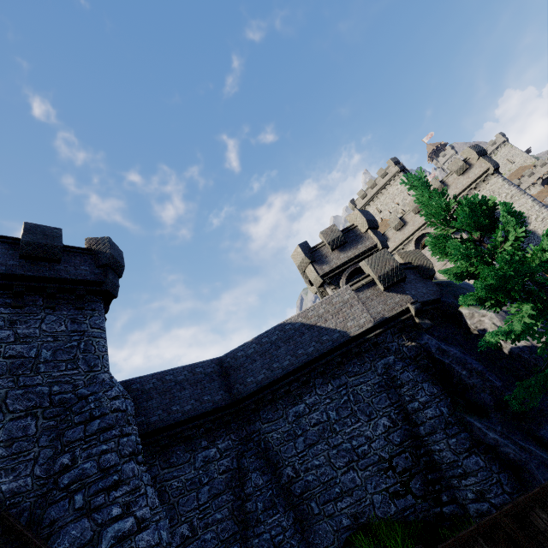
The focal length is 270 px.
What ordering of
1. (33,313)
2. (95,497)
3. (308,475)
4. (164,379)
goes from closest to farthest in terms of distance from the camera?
1. (95,497)
2. (33,313)
3. (308,475)
4. (164,379)

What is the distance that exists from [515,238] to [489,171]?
28887 millimetres

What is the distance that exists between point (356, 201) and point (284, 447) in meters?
50.2

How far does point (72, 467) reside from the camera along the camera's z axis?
8359mm

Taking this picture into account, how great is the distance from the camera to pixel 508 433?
956cm

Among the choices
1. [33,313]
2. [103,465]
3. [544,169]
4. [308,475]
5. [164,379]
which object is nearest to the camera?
[103,465]

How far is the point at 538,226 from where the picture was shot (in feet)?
89.2

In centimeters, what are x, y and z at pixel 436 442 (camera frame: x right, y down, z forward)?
(635, 658, 1072)

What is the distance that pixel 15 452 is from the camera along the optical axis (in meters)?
8.05

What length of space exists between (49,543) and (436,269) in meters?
33.1

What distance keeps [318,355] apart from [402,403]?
4.17 metres

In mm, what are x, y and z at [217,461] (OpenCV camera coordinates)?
(-2584, 8660, 12625)

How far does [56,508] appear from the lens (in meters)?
7.62

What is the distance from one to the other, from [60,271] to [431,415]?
55.1 ft

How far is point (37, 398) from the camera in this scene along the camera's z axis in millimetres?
9125

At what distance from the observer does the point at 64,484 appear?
7.98 m

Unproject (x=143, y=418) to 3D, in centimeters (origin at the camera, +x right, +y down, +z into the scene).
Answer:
(-582, 643, 1220)

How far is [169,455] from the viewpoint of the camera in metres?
11.9

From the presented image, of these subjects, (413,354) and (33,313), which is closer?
(33,313)

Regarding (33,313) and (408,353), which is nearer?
(33,313)

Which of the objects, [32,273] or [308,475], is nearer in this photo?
[32,273]

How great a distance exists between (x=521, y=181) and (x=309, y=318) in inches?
3439

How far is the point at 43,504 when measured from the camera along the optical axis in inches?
303
